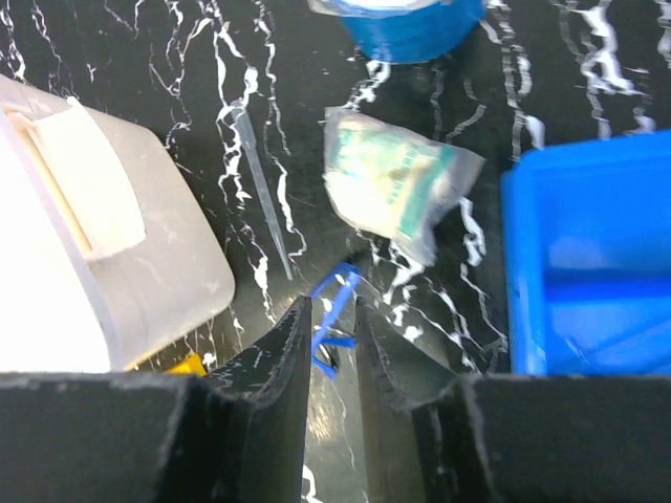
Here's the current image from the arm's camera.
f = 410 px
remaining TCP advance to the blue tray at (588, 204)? Approx. 5.2 inches
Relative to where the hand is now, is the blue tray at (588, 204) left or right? Right
